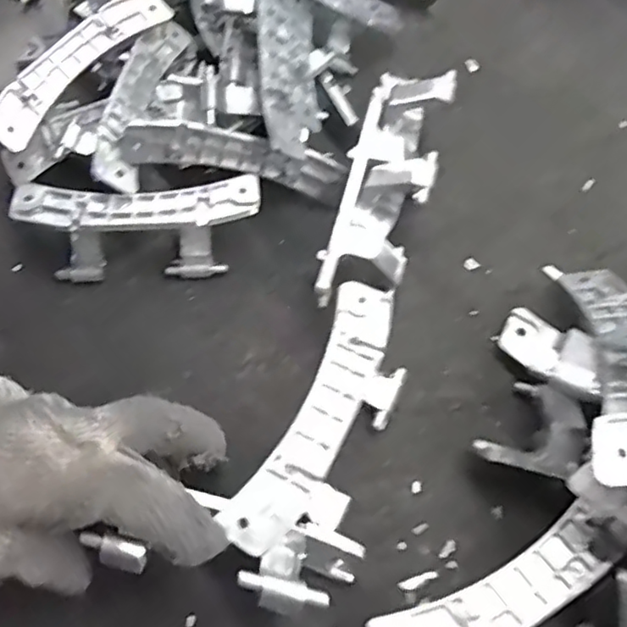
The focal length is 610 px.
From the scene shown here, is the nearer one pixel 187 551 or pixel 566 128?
pixel 187 551

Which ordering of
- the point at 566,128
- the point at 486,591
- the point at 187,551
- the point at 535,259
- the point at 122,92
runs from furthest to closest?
the point at 566,128, the point at 535,259, the point at 122,92, the point at 486,591, the point at 187,551

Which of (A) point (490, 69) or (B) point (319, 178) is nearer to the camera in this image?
(B) point (319, 178)

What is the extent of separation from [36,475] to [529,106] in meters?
0.423

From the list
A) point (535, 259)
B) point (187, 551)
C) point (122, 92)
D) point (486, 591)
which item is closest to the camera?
point (187, 551)

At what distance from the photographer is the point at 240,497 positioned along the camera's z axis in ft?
1.009

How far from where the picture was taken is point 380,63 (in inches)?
18.46

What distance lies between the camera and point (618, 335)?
32.1 cm

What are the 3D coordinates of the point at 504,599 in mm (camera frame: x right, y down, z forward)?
(87, 131, 312)

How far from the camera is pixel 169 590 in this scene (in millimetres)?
334

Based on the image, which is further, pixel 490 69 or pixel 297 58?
pixel 490 69

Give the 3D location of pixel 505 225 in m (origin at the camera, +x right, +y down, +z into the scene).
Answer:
(0.131, -0.062, 0.431)

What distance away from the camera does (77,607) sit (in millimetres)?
326

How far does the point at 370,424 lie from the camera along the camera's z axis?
0.368 metres

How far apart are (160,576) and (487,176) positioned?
1.088 ft

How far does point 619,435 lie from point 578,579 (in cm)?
8.3

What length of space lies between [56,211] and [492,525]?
31.2 cm

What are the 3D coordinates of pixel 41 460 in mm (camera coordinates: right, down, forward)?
(-116, 62, 256)

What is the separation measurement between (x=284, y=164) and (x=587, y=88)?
265 millimetres

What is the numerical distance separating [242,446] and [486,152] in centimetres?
27.0

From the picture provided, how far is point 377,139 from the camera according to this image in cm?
39.4

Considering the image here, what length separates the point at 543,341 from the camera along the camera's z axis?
38.2cm

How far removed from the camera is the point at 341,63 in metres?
0.454
